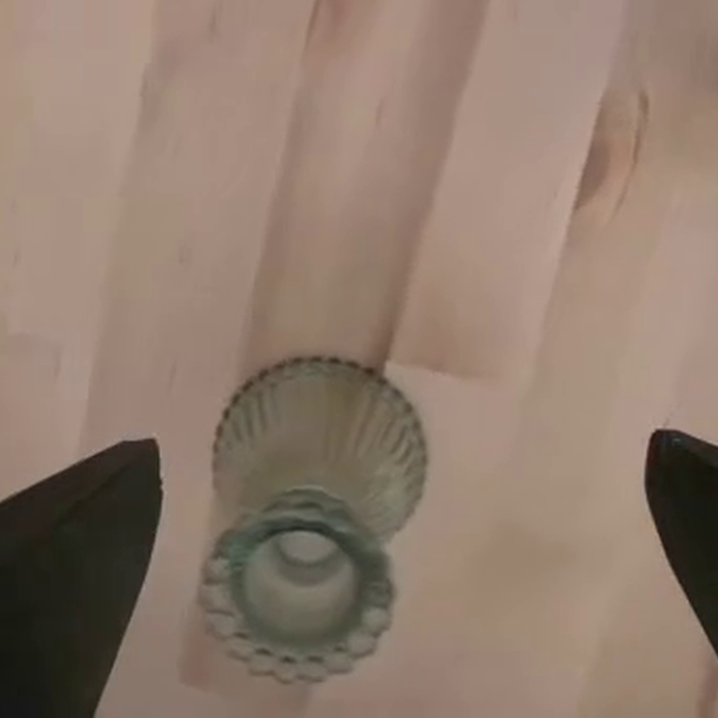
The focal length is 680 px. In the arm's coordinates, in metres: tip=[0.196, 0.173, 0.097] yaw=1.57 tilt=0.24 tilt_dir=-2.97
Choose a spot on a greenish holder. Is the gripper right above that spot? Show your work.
Greenish holder: pixel (307, 513)
Going straight down, the gripper lands at: (393, 362)
Error right in the picture ≈ -0.020 m
Error up in the picture ≈ -0.019 m
Picture right, in the arm's axes = (cos(yaw), sin(yaw)) = (cos(1.57), sin(1.57)) = (0.001, 1.000)
Picture up, in the arm's axes = (-sin(yaw), cos(yaw)) = (-1.000, 0.001)
Move = error right * picture right + error up * picture up = -0.020 * (0.001, 1.000) + (-0.019) * (-1.000, 0.001) = (0.019, -0.020) m
New position = tip + move = (0.196, 0.173) + (0.019, -0.020) = (0.215, 0.153) m
Length of the move = sqrt(0.019^2 + (-0.020)^2) = 0.028 m
Lined up (within 0.02 m)? 0.028 >= 0.02, so no
